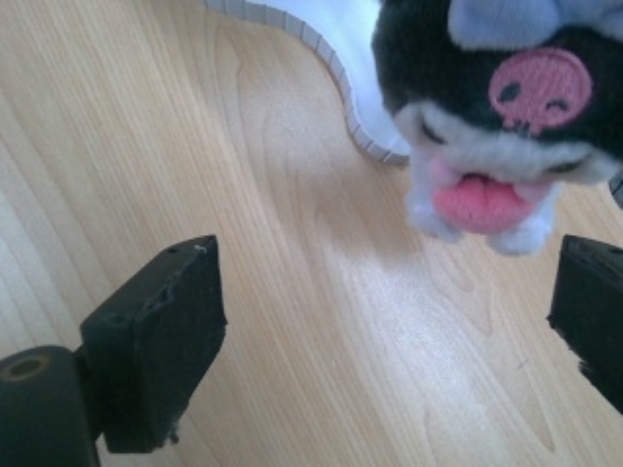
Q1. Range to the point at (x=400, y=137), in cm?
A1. Roughly 20.9 cm

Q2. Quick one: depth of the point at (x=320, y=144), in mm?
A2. Roughly 219 mm

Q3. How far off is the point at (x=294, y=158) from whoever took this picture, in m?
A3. Roughly 0.217 m

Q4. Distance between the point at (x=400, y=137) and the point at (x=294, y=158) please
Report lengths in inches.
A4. Roughly 2.1 in

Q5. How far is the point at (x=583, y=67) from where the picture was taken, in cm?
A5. Roughly 7.9 cm

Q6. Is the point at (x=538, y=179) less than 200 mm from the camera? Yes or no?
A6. Yes

